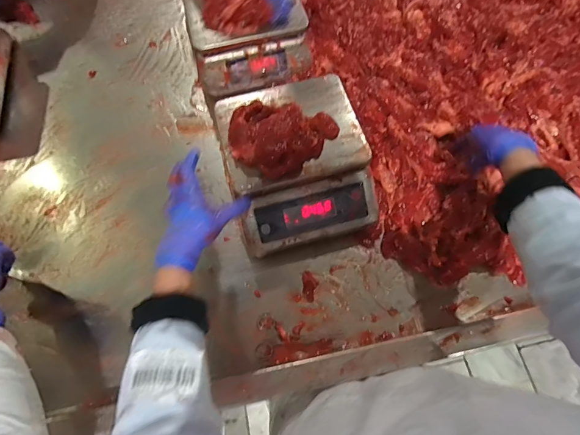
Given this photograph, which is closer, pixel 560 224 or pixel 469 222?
pixel 560 224

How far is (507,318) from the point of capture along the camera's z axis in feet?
1.658

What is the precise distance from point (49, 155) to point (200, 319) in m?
0.535

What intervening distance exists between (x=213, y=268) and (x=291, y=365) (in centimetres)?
20.2

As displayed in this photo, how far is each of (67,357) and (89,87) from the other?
1.777 ft

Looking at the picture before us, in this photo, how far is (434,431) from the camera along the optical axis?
0.789 ft

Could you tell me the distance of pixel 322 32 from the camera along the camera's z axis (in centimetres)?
75.7

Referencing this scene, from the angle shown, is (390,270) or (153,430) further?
(390,270)

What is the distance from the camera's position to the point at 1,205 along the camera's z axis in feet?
2.182

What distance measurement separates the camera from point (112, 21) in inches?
32.26

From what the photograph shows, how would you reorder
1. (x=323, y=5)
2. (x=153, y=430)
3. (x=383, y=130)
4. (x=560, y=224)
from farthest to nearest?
(x=323, y=5), (x=383, y=130), (x=560, y=224), (x=153, y=430)

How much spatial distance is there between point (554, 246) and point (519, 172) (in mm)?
122

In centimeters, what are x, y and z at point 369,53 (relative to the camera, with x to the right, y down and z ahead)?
(16.2, -33.6, 72.5)

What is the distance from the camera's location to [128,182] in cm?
68.3

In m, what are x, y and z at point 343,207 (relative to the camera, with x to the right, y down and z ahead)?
(0.088, -0.016, 0.583)

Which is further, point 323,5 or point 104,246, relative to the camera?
point 323,5

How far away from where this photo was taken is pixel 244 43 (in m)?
0.673

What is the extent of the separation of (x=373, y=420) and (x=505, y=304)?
383 mm

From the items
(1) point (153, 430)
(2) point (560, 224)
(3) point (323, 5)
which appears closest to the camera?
(1) point (153, 430)

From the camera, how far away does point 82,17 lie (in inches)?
32.62

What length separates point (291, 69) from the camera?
721 mm

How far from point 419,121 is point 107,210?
605 mm

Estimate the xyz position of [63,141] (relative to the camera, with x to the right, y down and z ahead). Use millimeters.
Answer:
(-455, -152, 714)
